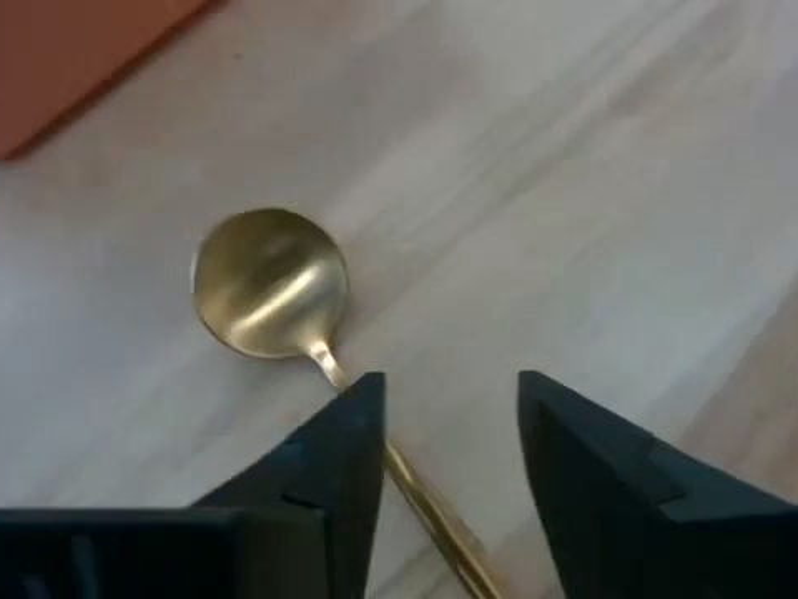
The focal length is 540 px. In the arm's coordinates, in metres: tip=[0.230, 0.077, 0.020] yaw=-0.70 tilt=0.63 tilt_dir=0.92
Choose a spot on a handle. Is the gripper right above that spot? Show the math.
Handle: at (443, 523)
Spot straight below the gripper: (451, 413)
Gap right in the image ~ -0.003 m
Gap up in the image ~ -0.027 m
Image right, in the arm's axes = (cos(yaw), sin(yaw)) = (cos(-0.70), sin(-0.70)) = (0.765, -0.644)
Image up, in the arm's axes = (-sin(yaw), cos(yaw)) = (0.644, 0.765)
Move = gap right * image right + gap up * image up = -0.003 * (0.765, -0.644) + (-0.027) * (0.644, 0.765) = (-0.020, -0.019) m
Target = tip + move = (0.230, 0.077) + (-0.020, -0.019) = (0.210, 0.058) m
Distance to move = sqrt((-0.020)**2 + (-0.019)**2) = 0.028 m
Lined up (within 0.02 m)? 0.028 >= 0.02, so no
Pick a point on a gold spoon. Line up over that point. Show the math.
Gold spoon: at (268, 277)
Spot straight below the gripper: (451, 413)
Gap right in the image ~ -0.048 m
Gap up in the image ~ 0.034 m
Image right, in the arm's axes = (cos(yaw), sin(yaw)) = (cos(-0.70), sin(-0.70)) = (0.765, -0.644)
Image up, in the arm's axes = (-sin(yaw), cos(yaw)) = (0.644, 0.765)
Move = gap right * image right + gap up * image up = -0.048 * (0.765, -0.644) + 0.034 * (0.644, 0.765) = (-0.015, 0.057) m
Target = tip + move = (0.230, 0.077) + (-0.015, 0.057) = (0.215, 0.134) m
Distance to move = sqrt((-0.015)**2 + 0.057**2) = 0.059 m
Lined up already (within 0.02 m)? 0.059 >= 0.02, so no
